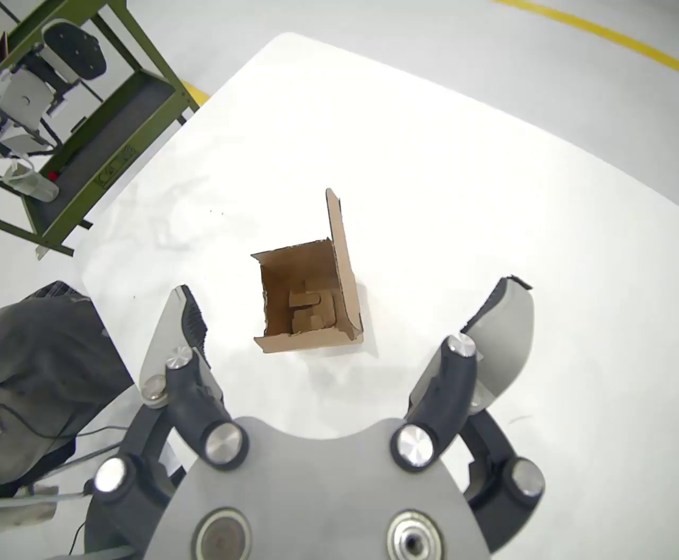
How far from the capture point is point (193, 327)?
102 millimetres

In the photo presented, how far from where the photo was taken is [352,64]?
398 mm

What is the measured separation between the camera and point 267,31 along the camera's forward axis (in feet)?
5.25

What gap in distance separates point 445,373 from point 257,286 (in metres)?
0.29

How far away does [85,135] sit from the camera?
2.792ft

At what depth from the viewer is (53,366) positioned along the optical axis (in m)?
0.43

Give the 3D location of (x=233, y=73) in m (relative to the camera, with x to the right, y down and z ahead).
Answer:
(-0.578, -1.217, 1.529)

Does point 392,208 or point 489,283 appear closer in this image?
point 489,283

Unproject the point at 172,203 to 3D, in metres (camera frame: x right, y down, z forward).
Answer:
(-0.253, -0.108, 0.414)

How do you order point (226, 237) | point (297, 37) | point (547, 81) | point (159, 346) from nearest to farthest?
point (159, 346), point (226, 237), point (297, 37), point (547, 81)

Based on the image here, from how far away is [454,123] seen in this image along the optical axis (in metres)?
0.32

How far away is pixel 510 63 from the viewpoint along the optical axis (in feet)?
3.54

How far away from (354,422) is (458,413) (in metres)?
0.23

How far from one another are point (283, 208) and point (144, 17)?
10.859 ft

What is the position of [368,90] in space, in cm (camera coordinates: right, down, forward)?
(6.4, -27.2, 37.5)

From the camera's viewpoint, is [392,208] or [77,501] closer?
[392,208]

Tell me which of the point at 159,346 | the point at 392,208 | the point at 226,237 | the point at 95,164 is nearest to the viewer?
the point at 159,346

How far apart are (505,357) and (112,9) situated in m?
0.97

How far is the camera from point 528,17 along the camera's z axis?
113.9cm

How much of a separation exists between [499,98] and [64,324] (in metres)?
1.61

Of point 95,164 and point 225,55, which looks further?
point 225,55

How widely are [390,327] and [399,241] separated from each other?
0.10 metres

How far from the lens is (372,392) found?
263 millimetres
